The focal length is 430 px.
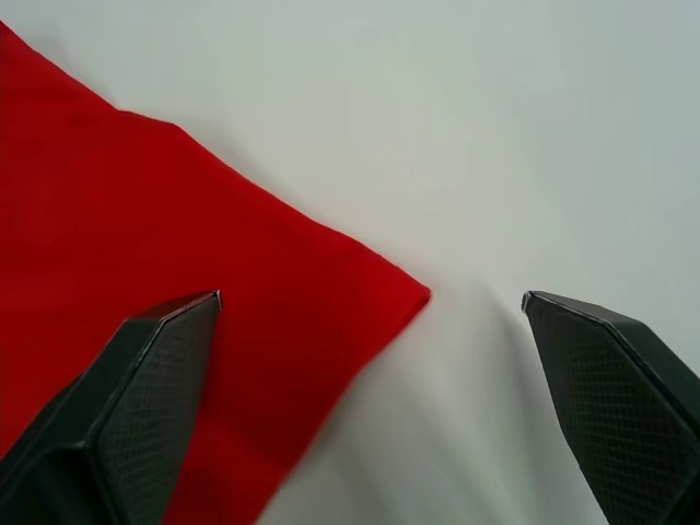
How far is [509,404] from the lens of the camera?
10.2 cm

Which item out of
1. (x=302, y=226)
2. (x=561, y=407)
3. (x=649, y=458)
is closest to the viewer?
(x=649, y=458)

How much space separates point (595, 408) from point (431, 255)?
0.056 m

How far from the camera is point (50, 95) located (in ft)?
0.498

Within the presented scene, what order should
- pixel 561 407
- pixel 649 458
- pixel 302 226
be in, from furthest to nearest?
pixel 302 226 → pixel 561 407 → pixel 649 458

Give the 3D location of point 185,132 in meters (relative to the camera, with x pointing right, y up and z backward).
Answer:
(-0.056, 0.043, -0.144)

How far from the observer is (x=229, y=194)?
0.433 ft

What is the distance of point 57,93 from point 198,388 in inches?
5.22

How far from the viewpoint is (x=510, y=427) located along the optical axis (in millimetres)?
101

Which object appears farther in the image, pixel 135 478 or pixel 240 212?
pixel 240 212

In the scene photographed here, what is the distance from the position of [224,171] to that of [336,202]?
0.039 metres

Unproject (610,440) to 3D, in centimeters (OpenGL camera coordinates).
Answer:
(4.2, -2.9, -6.8)

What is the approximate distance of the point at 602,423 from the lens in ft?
0.231

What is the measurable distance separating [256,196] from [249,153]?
0.019 meters

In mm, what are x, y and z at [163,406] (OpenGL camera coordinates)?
(-31, -24, -70)

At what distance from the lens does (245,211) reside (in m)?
0.128

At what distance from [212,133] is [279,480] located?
0.364ft

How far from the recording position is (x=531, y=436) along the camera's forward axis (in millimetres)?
99

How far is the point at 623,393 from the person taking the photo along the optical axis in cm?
6.5

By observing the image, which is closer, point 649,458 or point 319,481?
point 649,458

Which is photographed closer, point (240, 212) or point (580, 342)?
point (580, 342)

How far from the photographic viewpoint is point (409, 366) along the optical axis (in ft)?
0.350

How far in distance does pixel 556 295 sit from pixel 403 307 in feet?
0.120
